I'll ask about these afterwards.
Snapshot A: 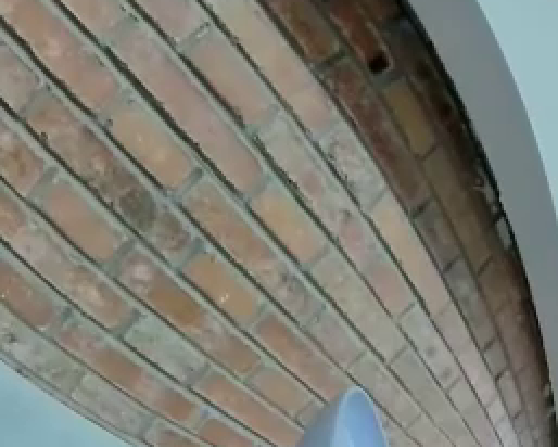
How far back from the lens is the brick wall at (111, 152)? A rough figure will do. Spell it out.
Thirty-five centimetres

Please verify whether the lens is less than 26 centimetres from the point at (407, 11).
No

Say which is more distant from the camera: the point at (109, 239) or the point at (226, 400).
The point at (226, 400)

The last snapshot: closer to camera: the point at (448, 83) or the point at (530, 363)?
The point at (448, 83)

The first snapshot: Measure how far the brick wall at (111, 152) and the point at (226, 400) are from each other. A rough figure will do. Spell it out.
Thirty-six centimetres

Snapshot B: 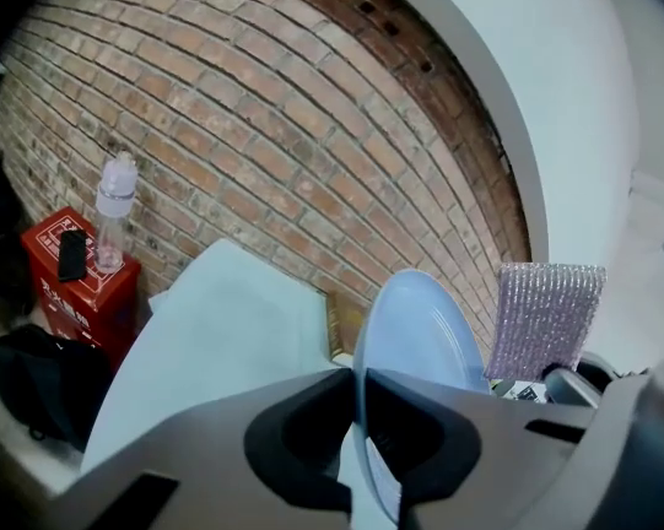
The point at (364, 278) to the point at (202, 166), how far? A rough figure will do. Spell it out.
Fifty centimetres

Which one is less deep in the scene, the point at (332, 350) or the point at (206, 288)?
The point at (206, 288)

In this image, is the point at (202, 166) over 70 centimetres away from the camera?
No

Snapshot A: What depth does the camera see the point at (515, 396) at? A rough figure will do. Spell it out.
Sixty-six centimetres

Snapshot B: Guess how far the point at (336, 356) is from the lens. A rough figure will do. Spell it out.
Thirty-five centimetres

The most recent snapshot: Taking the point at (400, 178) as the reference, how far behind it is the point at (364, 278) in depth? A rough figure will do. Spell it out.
Thirteen centimetres

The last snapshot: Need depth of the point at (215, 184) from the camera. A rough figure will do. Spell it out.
Thirty-seven centimetres

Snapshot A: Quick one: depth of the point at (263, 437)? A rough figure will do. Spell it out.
Forty-five centimetres

